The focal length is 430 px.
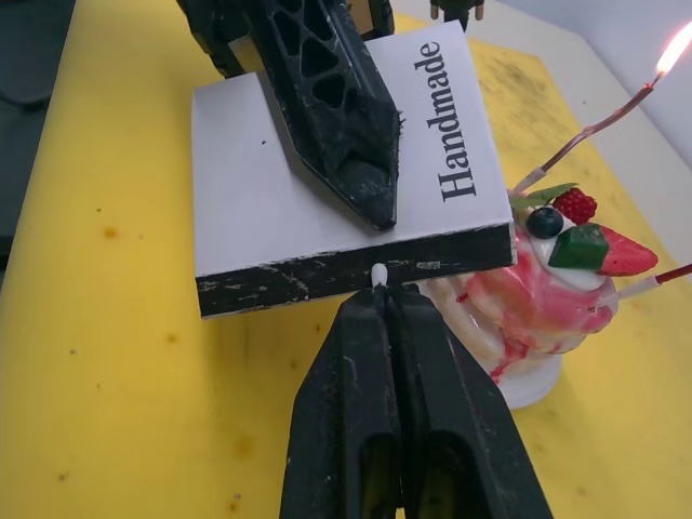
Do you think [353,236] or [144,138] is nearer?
[353,236]

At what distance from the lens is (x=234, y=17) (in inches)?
4.72

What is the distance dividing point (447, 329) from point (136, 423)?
0.428ft

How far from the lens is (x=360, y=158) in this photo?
0.104 meters

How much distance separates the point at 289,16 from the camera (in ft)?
0.360

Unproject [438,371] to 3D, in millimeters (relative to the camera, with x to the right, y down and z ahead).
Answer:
(14, 18, 67)

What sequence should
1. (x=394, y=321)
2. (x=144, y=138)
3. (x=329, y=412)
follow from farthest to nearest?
(x=144, y=138), (x=394, y=321), (x=329, y=412)

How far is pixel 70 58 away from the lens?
0.760 feet

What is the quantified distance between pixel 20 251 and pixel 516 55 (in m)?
0.568

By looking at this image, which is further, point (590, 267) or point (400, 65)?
point (590, 267)

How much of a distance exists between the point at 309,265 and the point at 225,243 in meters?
0.023

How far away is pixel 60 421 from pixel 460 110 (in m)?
0.165

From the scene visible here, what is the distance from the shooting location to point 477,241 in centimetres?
9.7

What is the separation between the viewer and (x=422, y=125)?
108 mm

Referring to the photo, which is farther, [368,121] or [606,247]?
[606,247]

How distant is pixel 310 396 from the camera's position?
2.59 inches

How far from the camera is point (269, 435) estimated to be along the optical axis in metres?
0.171

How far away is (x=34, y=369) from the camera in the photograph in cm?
15.1

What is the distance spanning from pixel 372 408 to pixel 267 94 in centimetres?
9.4

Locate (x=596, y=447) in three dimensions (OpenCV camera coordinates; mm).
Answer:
(141, 105, 237)

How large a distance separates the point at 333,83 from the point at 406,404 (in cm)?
7.9

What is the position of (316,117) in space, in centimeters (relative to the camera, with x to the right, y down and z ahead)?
(-0.8, -3.6, 10.4)

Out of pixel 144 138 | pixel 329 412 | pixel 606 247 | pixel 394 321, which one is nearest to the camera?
pixel 329 412
